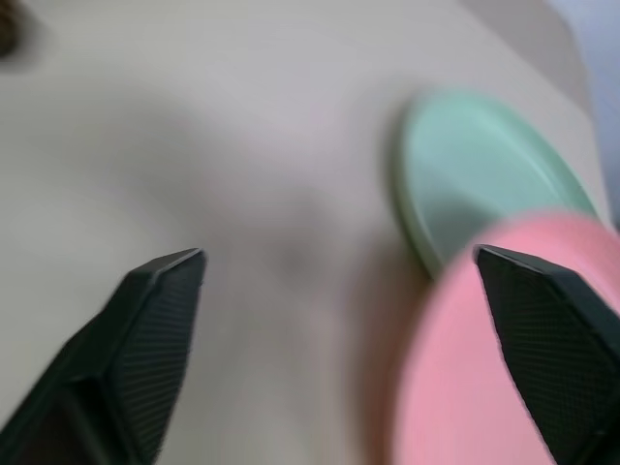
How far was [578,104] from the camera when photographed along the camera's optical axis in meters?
0.509

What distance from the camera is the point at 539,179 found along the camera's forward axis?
345 millimetres

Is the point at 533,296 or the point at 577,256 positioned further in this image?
the point at 577,256

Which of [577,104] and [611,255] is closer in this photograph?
[611,255]

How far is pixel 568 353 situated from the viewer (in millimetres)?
66

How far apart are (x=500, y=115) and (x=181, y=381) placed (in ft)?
1.133

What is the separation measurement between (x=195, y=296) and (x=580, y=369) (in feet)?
0.257

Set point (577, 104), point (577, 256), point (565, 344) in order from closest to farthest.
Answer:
1. point (565, 344)
2. point (577, 256)
3. point (577, 104)

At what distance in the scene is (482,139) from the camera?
0.325 m

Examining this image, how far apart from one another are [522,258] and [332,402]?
0.371 ft

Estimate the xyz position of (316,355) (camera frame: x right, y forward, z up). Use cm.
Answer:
(0.5, 17.3, -5.5)

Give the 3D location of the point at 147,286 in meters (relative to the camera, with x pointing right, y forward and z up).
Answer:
(-0.029, 0.069, -0.010)

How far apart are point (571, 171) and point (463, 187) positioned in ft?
0.504

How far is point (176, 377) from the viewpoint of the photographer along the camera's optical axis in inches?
3.09

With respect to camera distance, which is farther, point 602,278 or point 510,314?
point 602,278

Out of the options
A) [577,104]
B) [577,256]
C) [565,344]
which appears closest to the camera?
[565,344]

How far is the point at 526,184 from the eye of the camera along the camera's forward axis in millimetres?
330

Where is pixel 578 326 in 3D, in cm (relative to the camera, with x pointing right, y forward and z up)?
(4.6, 6.3, -1.6)

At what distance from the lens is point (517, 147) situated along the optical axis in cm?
34.4

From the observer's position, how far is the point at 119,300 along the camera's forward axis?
0.218ft

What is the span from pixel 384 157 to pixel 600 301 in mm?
195

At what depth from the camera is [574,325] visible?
64 millimetres

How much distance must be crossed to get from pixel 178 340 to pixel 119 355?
0.022 metres
